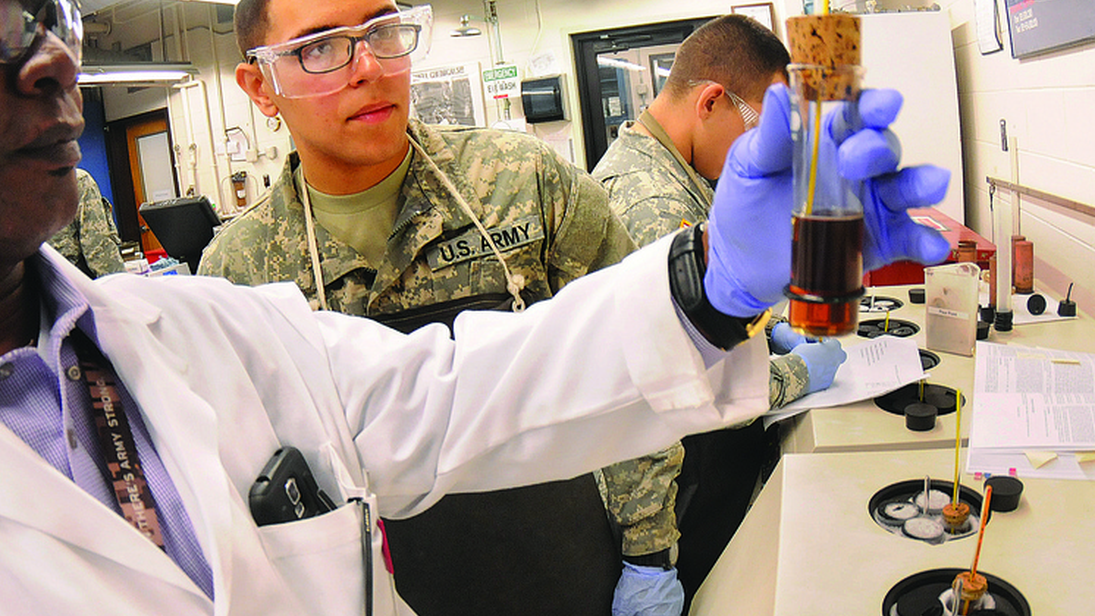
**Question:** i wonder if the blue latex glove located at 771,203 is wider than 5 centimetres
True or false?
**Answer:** True

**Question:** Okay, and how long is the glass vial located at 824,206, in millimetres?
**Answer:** 123 millimetres

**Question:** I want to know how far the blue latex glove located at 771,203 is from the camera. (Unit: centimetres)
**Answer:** 49.6 centimetres

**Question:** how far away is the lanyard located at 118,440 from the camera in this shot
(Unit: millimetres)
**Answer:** 526 millimetres

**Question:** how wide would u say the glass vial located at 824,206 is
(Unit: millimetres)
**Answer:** 29 millimetres

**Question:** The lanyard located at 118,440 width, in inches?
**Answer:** 0.7 inches

